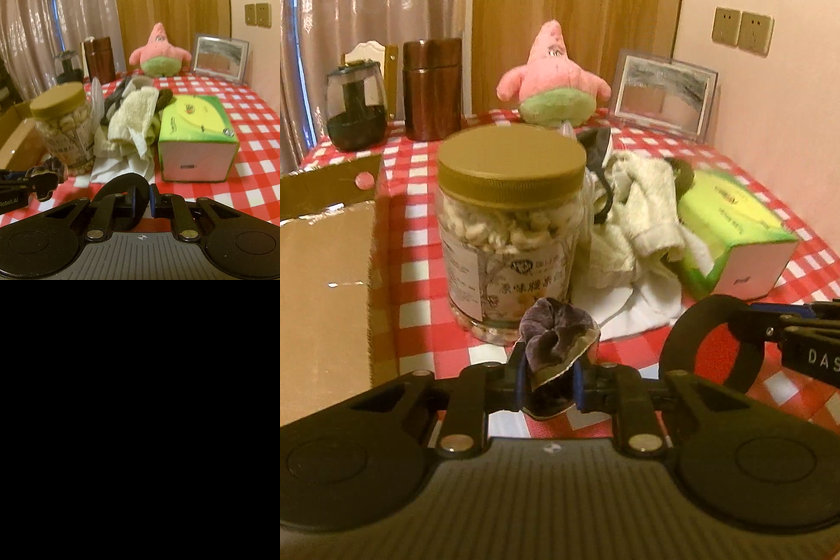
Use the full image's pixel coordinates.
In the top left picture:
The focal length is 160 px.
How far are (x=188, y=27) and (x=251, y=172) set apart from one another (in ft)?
2.122

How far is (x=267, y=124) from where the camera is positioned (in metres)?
0.306

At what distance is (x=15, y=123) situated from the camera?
43.6 centimetres

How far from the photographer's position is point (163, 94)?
0.243m

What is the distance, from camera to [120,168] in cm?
25.1

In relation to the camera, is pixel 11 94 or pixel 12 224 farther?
pixel 11 94

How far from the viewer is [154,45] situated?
524 mm

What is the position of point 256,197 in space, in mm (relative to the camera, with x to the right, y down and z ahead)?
(170, 82, 179)

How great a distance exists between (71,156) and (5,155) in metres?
0.274

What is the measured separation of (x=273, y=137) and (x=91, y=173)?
15.28 inches

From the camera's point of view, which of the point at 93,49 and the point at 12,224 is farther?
the point at 93,49

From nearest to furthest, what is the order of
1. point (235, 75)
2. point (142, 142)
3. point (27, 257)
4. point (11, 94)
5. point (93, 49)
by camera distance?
point (27, 257), point (142, 142), point (235, 75), point (93, 49), point (11, 94)

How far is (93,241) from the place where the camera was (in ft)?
0.164

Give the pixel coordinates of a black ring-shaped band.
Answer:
(124, 183)

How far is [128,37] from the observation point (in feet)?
2.024

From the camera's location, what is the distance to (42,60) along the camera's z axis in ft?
4.750

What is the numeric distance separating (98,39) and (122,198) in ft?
2.000

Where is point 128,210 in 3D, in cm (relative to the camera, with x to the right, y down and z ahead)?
(-0.7, 3.9, 8.4)
